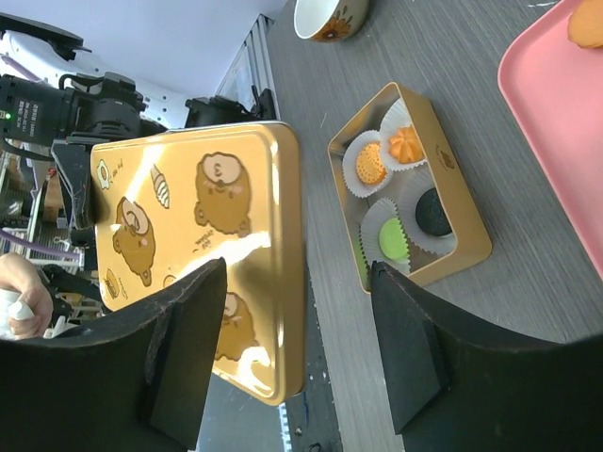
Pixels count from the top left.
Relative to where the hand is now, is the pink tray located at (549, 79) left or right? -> Right
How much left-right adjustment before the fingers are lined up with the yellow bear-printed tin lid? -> 5.1 cm to the left
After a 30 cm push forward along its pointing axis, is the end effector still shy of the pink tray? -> No
